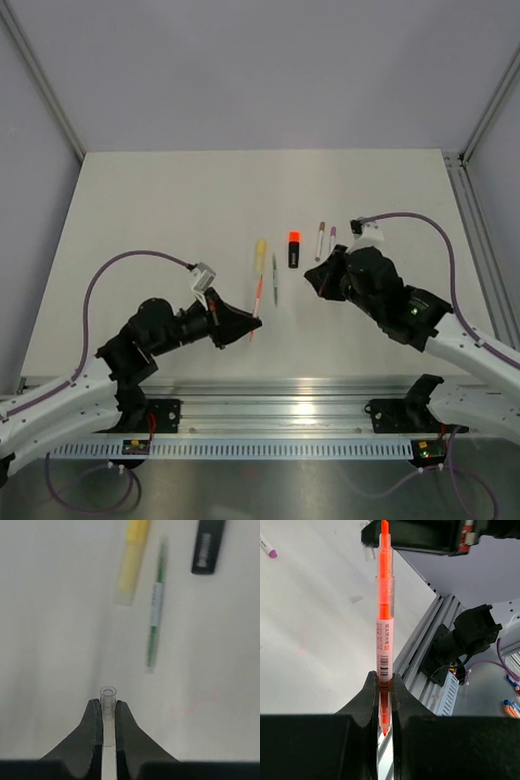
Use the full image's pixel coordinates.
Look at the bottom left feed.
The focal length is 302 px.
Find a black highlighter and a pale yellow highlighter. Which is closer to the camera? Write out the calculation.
Black highlighter: at (211, 528), depth ~ 29.9 cm
Pale yellow highlighter: at (133, 555), depth ~ 34.6 cm
Compare the depths: 29.9 < 34.6
Answer: black highlighter
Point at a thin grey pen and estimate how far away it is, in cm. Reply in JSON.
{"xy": [155, 624], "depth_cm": 33.3}
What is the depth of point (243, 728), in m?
0.28
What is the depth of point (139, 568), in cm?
35.1
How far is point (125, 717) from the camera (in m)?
0.12
